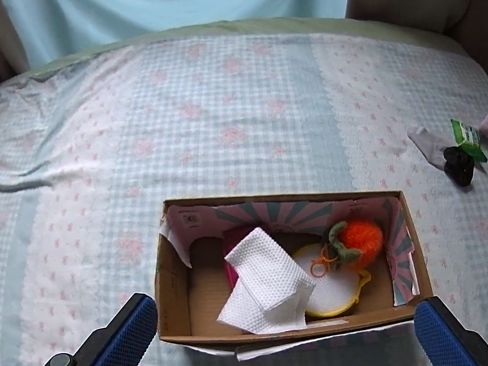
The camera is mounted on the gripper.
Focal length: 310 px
From this photo, how wide is the white dimpled cloth at <271, 293> (centimetres)?
9.2 centimeters
Could you estimate how far the cardboard box at <191, 286> is from the camera (centimetres)?
40.9 centimeters
For this image, determine the depth of the white dimpled cloth at <271, 293>. (Unit: centimetres)
33.0 centimeters
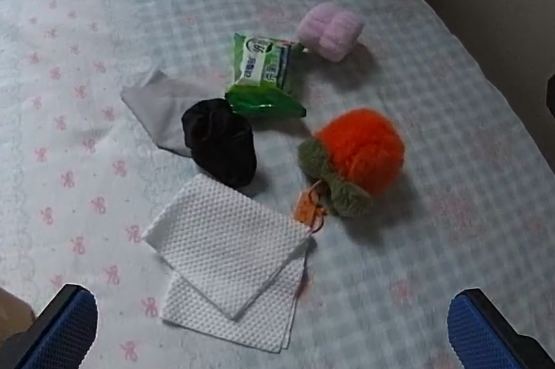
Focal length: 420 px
Could you estimate how far the black scrunchie at <219, 137> is from the camera (centimetres)?
32.3 centimeters
For this image, determine the depth of the orange tag at <309, 211>. (Unit: centimetres)
34.3 centimeters
